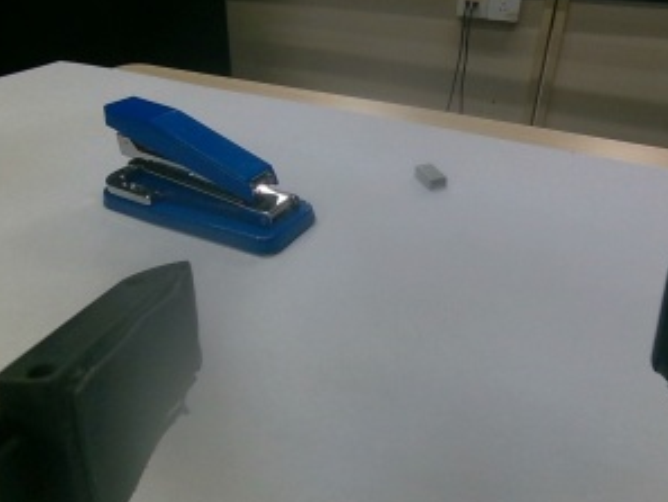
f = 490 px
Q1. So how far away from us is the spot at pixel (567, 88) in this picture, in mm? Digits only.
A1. 1341

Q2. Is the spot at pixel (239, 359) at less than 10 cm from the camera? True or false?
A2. False.

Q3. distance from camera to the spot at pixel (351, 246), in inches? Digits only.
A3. 10.8

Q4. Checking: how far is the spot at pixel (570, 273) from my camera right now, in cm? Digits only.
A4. 24.6

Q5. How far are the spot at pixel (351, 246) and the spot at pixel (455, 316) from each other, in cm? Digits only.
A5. 7.6

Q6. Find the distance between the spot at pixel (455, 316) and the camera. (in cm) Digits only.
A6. 22.4

